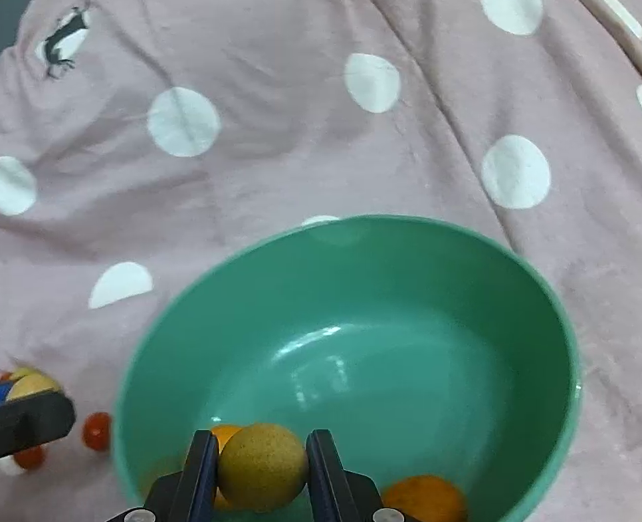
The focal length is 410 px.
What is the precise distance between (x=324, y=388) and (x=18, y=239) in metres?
0.374

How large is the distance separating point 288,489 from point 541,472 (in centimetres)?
7.8

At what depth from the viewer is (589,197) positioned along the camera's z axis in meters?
0.294

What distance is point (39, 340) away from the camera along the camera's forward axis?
0.329 m

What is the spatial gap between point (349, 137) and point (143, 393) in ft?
1.057

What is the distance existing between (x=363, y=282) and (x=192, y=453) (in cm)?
17.8

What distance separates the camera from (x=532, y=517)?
0.151 meters

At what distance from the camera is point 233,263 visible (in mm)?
241

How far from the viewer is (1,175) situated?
1.094ft

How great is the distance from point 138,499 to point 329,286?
17.2cm

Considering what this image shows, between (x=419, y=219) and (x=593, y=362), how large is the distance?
6.18 inches

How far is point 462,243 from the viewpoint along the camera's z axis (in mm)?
213

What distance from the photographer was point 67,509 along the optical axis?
0.193 meters

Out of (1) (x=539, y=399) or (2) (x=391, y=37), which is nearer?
(1) (x=539, y=399)

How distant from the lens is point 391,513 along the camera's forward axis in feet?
0.243

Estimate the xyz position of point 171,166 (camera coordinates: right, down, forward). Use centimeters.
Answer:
(-14.1, -9.6, 37.4)

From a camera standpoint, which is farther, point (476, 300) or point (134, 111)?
point (134, 111)

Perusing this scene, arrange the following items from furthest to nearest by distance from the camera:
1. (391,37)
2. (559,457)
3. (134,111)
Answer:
(391,37), (134,111), (559,457)

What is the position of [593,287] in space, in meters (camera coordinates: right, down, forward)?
(0.211, 0.009, 0.265)

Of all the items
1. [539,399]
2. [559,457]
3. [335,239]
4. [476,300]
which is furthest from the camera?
[335,239]

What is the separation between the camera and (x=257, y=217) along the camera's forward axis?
40.2 centimetres

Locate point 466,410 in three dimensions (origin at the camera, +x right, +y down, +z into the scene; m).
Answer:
(0.083, 0.078, 0.204)

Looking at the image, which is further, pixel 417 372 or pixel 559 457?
pixel 417 372
